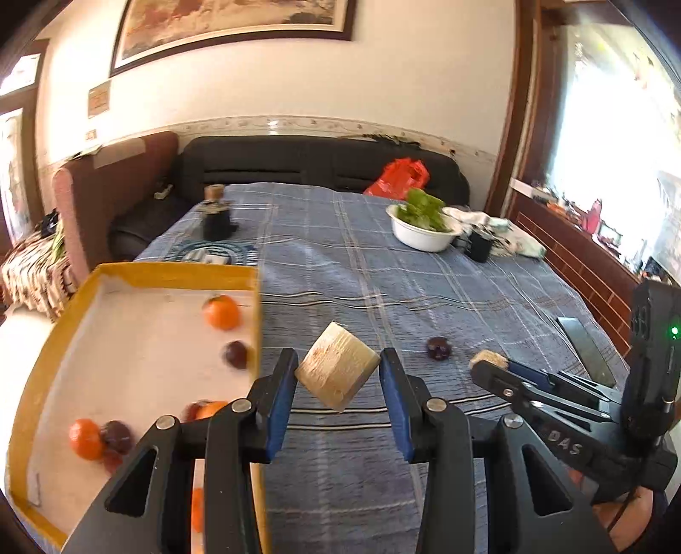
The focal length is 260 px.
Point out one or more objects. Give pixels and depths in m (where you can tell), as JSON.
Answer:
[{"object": "black sofa", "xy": [319, 161], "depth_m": 1.394}, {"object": "small dark bottle", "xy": [216, 217], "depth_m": 0.401}, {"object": "yellow box", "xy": [170, 272], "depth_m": 0.270}, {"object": "pale cut fruit chunk", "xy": [336, 371], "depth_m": 0.104}, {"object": "cleaver", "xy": [585, 353]}]

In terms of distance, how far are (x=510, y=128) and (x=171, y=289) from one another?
1922 mm

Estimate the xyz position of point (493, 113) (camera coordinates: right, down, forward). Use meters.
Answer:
(1.142, -1.285, 1.375)

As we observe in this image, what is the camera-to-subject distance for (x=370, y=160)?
4.647 feet

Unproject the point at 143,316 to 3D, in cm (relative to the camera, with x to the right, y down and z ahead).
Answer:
(-22.6, 3.4, 24.0)

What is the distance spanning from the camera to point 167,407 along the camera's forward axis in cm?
17.0

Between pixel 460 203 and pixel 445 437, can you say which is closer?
pixel 445 437

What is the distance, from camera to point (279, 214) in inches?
20.63

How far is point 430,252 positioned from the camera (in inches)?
18.41

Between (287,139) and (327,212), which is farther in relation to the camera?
(287,139)

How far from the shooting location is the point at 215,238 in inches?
16.38

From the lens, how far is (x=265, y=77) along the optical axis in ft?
4.07

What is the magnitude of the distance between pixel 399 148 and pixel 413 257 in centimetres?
131.4

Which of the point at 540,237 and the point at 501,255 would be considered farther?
the point at 540,237

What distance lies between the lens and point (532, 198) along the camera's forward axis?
103.7cm

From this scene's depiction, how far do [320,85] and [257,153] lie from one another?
0.62 metres

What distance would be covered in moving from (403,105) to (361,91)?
0.976ft

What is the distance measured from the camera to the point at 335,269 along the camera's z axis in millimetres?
370
